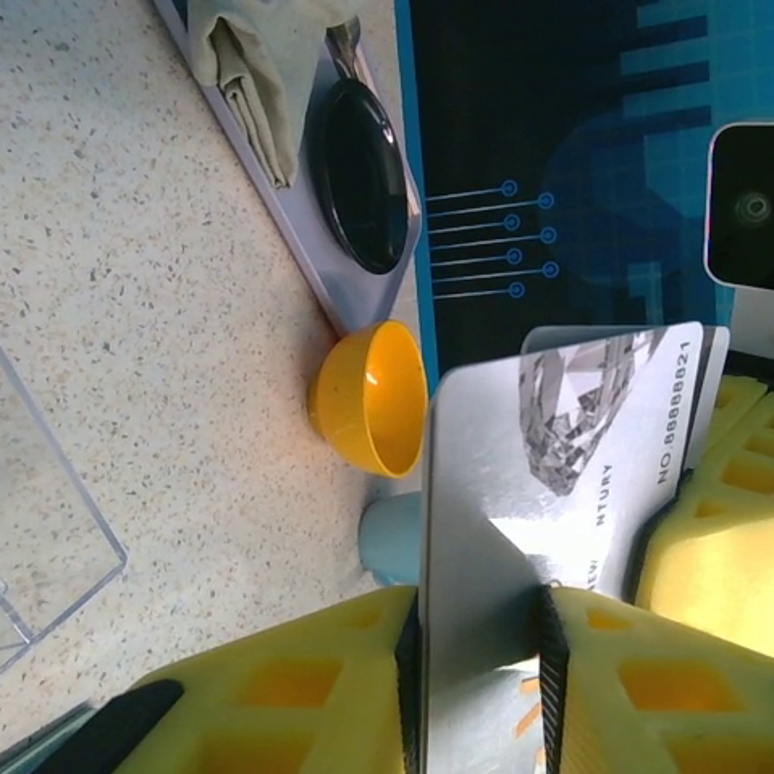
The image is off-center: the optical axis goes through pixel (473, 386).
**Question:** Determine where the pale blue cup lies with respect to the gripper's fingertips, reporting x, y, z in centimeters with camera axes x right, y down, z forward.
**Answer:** (-6.4, 7.1, 40.3)

